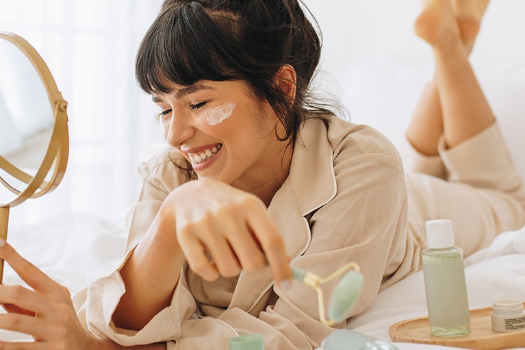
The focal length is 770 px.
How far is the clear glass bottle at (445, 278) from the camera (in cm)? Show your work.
Opposite edges: (437, 219), (450, 337)
Actual size ≈ 14.1 cm
Apparent size = √((450 - 437)² + (337 - 219)²) = 119 px
Distance from the camera = focal length · actual size / apparent size = 770 · 14.1 / 119 = 91.2 cm
